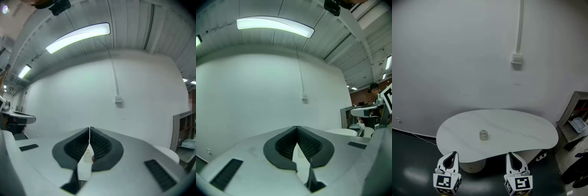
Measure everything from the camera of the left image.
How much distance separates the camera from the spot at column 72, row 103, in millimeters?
About 892 millimeters

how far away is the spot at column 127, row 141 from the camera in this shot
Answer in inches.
About 23.3 inches

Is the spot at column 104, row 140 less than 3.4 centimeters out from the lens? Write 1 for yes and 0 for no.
0

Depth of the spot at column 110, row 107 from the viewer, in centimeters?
About 76.0 centimeters

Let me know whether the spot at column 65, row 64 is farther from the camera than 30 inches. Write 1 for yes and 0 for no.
1

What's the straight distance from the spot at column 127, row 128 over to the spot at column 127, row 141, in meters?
About 0.168 meters

